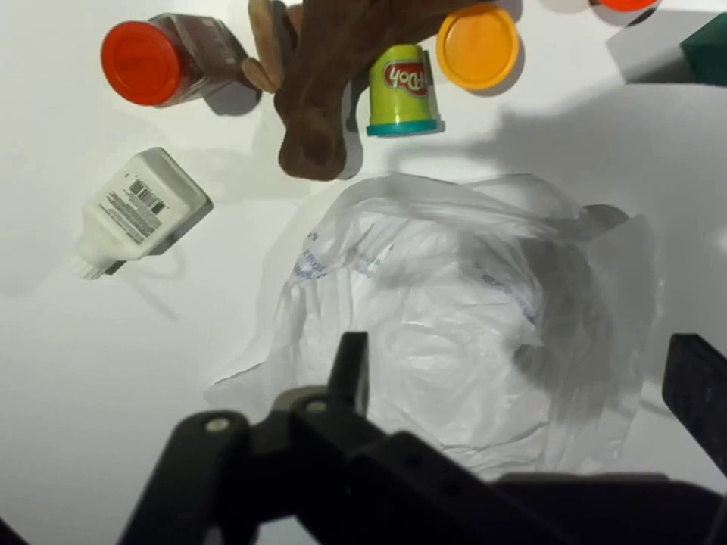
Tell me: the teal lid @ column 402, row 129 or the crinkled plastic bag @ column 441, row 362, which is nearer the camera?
The teal lid.
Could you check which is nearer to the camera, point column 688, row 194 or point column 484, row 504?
Point column 484, row 504.
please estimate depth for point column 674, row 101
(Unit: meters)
0.386 m.
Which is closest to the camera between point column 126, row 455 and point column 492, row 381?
Point column 492, row 381.
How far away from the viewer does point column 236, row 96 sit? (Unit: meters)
0.425 m.
